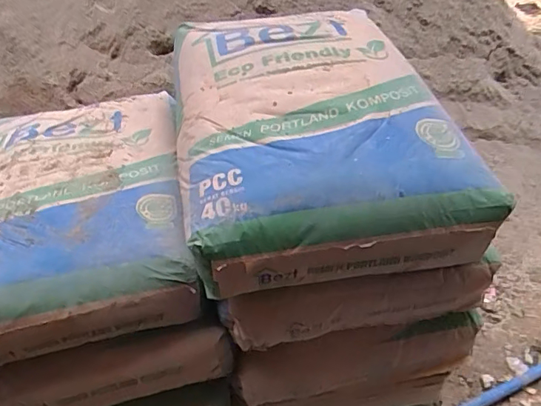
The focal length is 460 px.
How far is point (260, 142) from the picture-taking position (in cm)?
56.8

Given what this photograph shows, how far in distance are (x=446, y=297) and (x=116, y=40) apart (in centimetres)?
117.4

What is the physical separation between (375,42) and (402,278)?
1.153ft

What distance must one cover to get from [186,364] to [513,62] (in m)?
1.534

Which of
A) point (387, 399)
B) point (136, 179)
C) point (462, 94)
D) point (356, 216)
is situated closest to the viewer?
point (356, 216)

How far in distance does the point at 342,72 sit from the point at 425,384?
496mm

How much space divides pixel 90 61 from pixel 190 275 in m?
1.034

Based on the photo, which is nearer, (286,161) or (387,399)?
(286,161)

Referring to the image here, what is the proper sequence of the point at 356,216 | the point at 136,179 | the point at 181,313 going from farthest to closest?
1. the point at 136,179
2. the point at 181,313
3. the point at 356,216

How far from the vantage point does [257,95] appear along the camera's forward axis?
62.6 centimetres

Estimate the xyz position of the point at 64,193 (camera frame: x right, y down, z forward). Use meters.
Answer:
(-0.288, -0.013, 0.638)

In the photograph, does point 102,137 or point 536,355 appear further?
point 536,355

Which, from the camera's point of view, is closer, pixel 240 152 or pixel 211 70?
pixel 240 152

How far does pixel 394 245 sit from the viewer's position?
521mm

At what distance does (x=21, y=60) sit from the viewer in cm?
134.6

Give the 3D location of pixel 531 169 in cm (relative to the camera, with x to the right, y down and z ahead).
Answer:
(82.0, -10.6, 149.1)

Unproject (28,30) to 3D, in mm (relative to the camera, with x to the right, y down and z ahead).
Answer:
(-719, -511, 1354)

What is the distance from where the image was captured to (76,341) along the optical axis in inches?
22.26

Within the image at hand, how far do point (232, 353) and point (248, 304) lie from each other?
0.127 metres

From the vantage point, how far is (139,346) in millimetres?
598

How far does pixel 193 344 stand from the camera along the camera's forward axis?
1.962ft

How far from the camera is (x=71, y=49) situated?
136.0cm

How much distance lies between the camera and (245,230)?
49.2 centimetres
